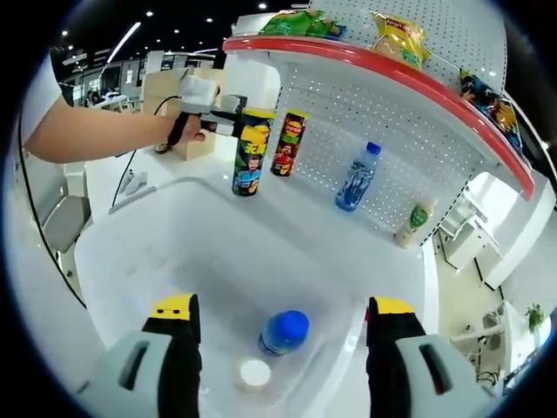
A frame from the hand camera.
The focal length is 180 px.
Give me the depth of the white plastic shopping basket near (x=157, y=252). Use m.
0.335 m

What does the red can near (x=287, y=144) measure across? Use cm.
6.1 cm

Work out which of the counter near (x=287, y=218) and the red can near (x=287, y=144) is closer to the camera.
the counter

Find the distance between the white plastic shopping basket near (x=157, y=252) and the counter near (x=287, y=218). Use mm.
326 mm

